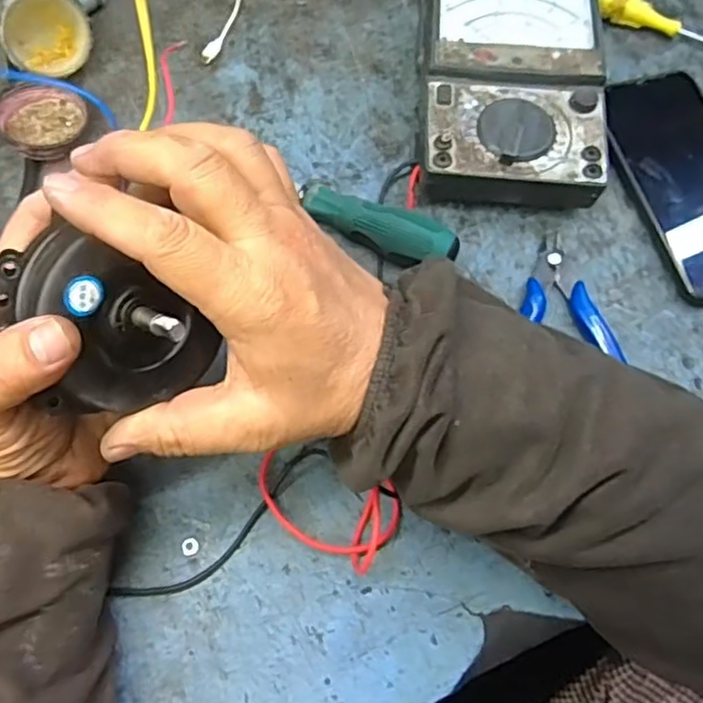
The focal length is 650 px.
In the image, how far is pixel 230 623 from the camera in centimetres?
34.6

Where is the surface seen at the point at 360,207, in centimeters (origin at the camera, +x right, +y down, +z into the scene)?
(0.3, -9.2, 39.9)

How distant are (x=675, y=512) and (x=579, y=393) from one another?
0.194ft

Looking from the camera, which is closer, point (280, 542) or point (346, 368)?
point (346, 368)

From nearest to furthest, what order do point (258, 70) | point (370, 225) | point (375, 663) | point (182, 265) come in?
1. point (182, 265)
2. point (375, 663)
3. point (370, 225)
4. point (258, 70)

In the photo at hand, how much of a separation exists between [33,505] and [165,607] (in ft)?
0.378

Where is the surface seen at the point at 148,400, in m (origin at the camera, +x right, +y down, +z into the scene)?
(-0.085, 0.019, 0.258)

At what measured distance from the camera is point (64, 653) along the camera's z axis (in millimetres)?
282

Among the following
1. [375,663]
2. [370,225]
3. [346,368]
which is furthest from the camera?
[370,225]

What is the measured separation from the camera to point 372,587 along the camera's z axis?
0.356 m

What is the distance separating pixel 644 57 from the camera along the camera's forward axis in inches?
19.08

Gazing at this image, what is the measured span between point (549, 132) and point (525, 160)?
0.028 metres

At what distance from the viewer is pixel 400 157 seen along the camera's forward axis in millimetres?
440

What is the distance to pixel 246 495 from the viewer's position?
0.367 metres

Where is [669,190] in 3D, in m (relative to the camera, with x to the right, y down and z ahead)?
(0.198, -0.105, 0.432)

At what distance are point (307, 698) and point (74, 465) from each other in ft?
0.540

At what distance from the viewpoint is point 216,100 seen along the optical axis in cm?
45.1

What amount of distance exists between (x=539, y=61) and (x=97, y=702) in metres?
0.436

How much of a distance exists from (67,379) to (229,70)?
31.7 cm

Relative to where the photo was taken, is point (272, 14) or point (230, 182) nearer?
point (230, 182)

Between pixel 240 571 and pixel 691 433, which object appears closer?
pixel 691 433

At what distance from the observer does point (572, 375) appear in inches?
11.67

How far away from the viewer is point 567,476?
28.6 cm
